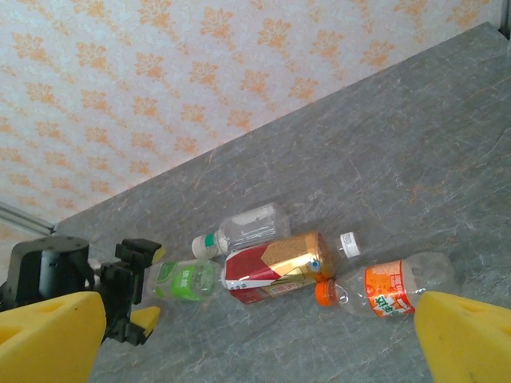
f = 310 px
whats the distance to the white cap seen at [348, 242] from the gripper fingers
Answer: approx 31.5 cm
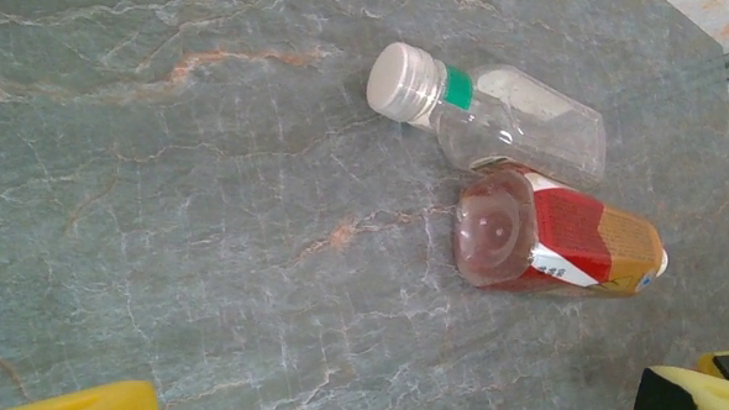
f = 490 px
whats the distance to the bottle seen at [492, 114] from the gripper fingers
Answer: approx 21.1 cm
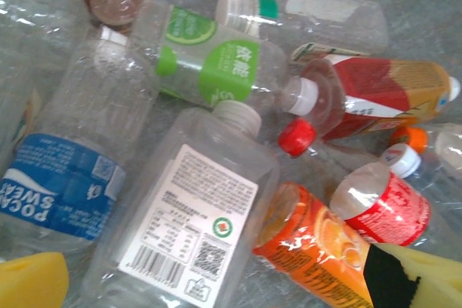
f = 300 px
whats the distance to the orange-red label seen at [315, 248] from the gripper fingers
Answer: approx 13.0 cm
